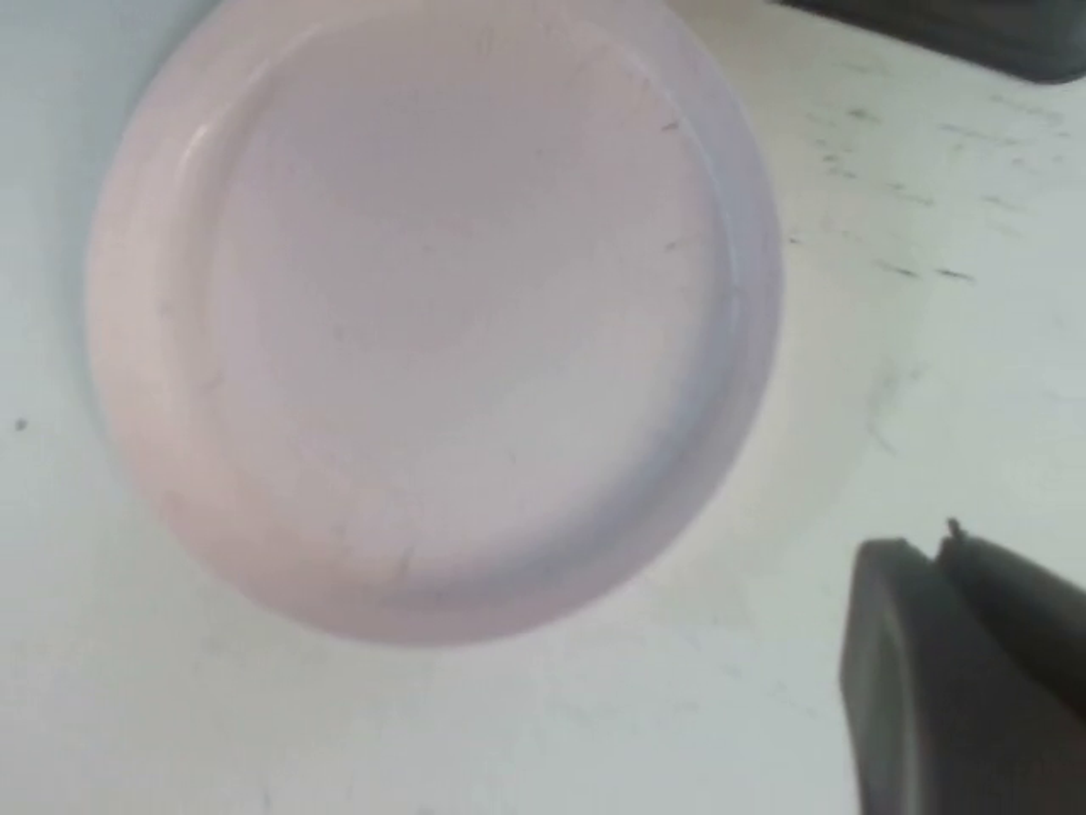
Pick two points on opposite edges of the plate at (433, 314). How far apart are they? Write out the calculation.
True size ≈ 19.9 cm
Opposite edges: (87, 323), (778, 323)
Size in the image = 778 - 87 = 691 px
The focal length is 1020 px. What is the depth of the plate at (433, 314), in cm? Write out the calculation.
Distance from the camera = focal length * true size / size in the image = 1020 * 19.9 / 691 = 29.4 cm
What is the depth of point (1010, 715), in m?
0.077
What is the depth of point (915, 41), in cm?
26.5
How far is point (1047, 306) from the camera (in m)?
0.261
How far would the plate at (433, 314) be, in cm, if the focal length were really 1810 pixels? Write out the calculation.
Distance from the camera = focal length * true size / size in the image = 1810 * 19.9 / 691 = 52.1 cm
